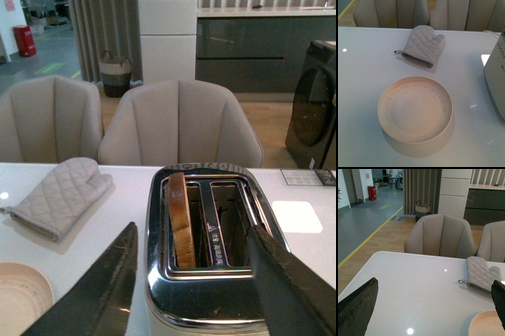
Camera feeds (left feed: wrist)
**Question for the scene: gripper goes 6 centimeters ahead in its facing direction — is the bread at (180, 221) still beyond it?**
Yes

